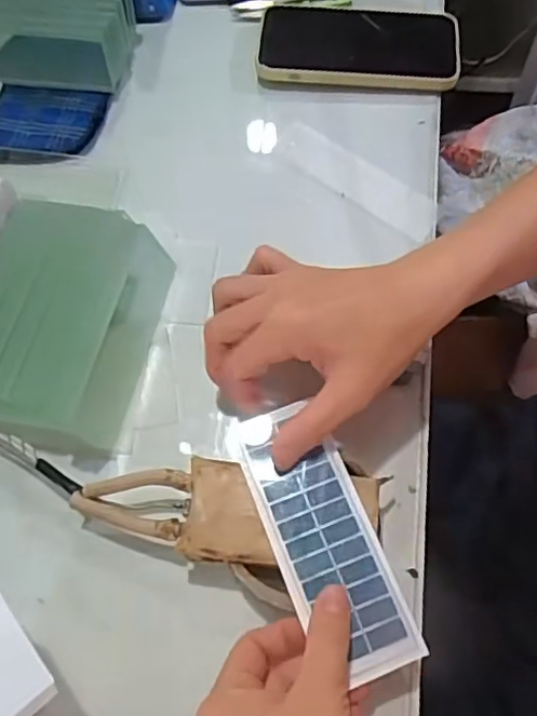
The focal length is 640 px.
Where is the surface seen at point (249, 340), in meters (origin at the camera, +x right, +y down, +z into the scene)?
(-0.010, -0.009, 0.348)

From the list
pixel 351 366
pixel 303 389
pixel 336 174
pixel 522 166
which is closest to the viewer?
pixel 351 366

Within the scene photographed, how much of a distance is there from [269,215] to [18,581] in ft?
0.96

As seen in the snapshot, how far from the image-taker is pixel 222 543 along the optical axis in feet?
1.09

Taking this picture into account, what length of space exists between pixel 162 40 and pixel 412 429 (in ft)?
1.32

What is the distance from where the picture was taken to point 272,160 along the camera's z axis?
19.33 inches

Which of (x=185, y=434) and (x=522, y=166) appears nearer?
(x=185, y=434)

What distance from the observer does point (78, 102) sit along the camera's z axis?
1.706 ft

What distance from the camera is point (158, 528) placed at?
1.129 ft

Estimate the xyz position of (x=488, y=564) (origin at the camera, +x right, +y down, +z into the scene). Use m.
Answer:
(0.158, 0.148, 0.451)

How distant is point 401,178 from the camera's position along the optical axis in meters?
0.47

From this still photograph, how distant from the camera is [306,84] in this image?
51.9 cm

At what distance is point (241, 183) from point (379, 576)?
0.30 meters

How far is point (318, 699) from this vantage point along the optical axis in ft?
0.88

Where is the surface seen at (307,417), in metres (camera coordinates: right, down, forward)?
(0.021, 0.032, 0.338)

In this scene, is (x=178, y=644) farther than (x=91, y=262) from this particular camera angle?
No

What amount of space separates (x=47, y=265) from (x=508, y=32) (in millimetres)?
1164

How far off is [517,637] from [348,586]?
0.19m

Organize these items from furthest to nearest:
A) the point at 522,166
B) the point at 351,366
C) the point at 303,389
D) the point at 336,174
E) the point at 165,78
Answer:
the point at 522,166 > the point at 165,78 > the point at 336,174 > the point at 303,389 > the point at 351,366

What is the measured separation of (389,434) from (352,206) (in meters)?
0.18

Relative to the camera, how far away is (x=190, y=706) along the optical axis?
33.3cm

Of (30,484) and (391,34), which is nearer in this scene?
(30,484)

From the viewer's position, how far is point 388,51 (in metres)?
0.55
